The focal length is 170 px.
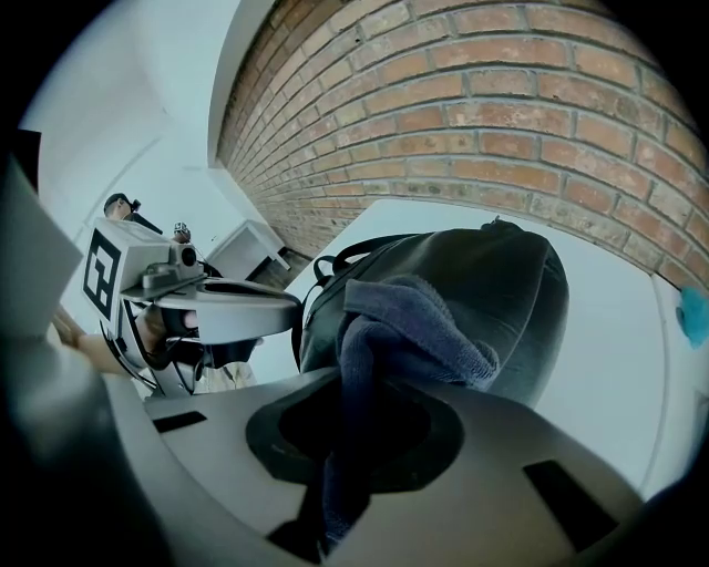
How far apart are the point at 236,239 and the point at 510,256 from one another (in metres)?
2.40

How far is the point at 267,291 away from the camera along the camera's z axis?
0.452 ft

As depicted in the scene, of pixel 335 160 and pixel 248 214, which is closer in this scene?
pixel 335 160

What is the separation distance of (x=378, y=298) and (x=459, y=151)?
0.39 metres

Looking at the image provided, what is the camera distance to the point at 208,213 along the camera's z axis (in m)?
1.44

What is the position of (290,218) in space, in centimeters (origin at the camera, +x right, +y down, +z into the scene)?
(-53.6, -53.2, 125.2)

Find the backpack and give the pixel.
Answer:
(497, 284)

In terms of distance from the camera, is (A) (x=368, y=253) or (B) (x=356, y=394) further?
(A) (x=368, y=253)

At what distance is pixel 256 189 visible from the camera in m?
1.25

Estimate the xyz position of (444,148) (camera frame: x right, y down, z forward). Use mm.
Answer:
(195, -301, 285)

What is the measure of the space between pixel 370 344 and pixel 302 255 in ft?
6.43

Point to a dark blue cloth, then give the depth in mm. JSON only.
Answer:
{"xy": [415, 320], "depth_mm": 96}

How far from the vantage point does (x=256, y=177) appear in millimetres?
1047

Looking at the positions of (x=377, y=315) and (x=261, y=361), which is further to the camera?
(x=261, y=361)

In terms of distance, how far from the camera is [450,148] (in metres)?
0.28

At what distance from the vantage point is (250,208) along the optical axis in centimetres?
172.6

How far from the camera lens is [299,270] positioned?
1830 millimetres

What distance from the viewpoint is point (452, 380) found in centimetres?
8.0

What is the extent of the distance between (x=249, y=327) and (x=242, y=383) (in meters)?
1.67
